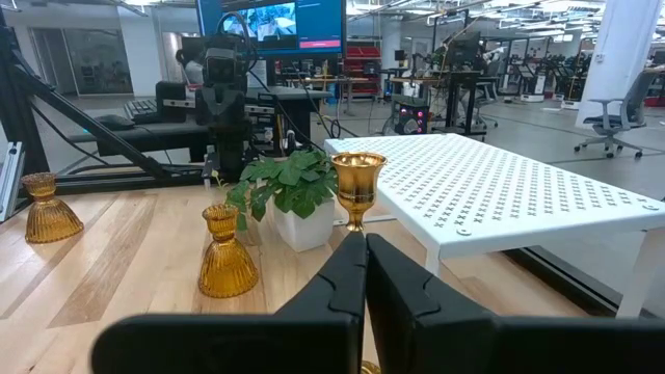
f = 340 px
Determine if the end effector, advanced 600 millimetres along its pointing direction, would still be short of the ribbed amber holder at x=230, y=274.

no

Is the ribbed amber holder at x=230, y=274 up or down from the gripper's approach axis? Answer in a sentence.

To aim directly at the ribbed amber holder at x=230, y=274, the end effector must shift, in its own frame, down.

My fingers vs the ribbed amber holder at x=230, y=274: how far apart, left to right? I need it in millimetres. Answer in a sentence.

The arm's lateral step to align the jaws with the ribbed amber holder at x=230, y=274 is 127 millimetres to the left.

